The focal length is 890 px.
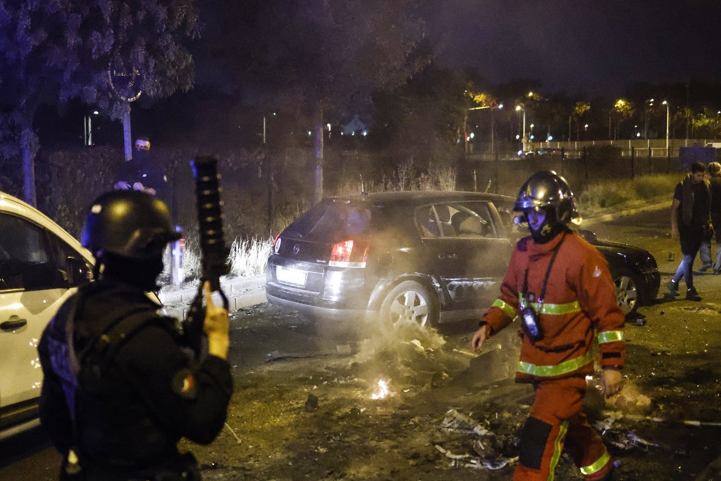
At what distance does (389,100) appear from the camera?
3629cm

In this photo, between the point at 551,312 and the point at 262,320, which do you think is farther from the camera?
the point at 262,320

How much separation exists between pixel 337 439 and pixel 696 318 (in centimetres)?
581

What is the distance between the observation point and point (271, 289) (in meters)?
9.11

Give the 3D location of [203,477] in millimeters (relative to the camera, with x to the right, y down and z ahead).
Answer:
(-951, 1437, 5335)

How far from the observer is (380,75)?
663 inches

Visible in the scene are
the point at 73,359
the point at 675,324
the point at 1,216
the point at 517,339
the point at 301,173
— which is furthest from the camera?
the point at 301,173

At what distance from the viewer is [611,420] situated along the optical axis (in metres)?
6.19

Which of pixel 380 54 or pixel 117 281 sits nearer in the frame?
pixel 117 281

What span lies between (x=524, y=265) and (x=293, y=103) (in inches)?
512

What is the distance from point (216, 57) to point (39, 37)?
4.91 m

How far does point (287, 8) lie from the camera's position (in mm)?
15764

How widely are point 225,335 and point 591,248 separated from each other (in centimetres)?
238

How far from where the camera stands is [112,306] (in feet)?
8.16

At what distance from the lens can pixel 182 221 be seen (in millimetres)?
17004

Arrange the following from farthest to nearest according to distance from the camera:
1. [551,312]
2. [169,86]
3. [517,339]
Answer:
[169,86] > [517,339] > [551,312]

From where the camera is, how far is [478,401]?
6667 mm

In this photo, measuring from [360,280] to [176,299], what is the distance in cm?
323

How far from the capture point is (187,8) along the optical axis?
1371 centimetres

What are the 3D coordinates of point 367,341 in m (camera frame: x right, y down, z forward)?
(0.06, 0.96, 8.38)

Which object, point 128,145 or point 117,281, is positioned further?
point 128,145

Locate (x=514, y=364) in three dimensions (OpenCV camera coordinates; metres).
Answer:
(1.36, 1.09, 7.76)

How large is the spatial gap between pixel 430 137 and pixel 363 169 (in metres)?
10.9
